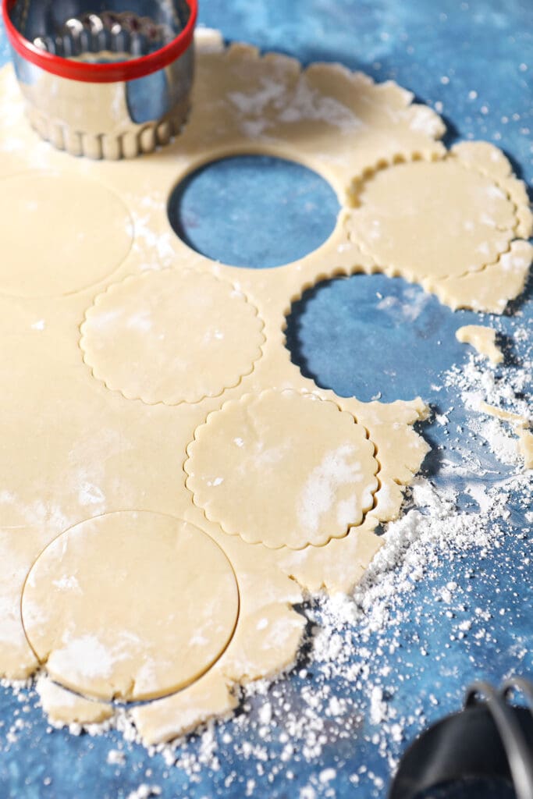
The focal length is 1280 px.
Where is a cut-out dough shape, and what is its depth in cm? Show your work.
Pixel: (130, 605)
Endpoints: (23, 622), (237, 590)
Size in pixels = sqrt((237 - 23)^2 + (622 - 590)^2) = 216 px
Physical size ≈ 7.7 cm
Distance = focal length * physical size / size in pixels = 1280 * 7.7 / 216 = 45.6 cm
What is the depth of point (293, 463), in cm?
49.3
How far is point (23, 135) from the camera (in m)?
0.600
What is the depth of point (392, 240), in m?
0.571
